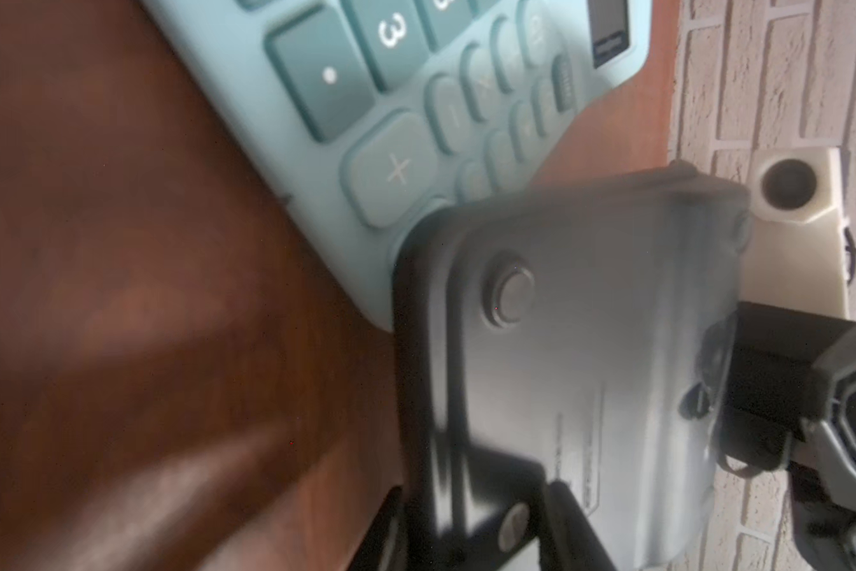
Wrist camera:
Compared with the jaws, is the teal calculator on the left or the right?
(A) left (B) right
Answer: A
For the tool to point directly at the teal calculator, does it move up or down in the camera picture?
(A) down (B) up
Answer: B
How far ahead of the fingertips, in the direction they point, is the teal calculator?
(A) 0.029 m (B) 0.061 m (C) 0.014 m
Answer: A
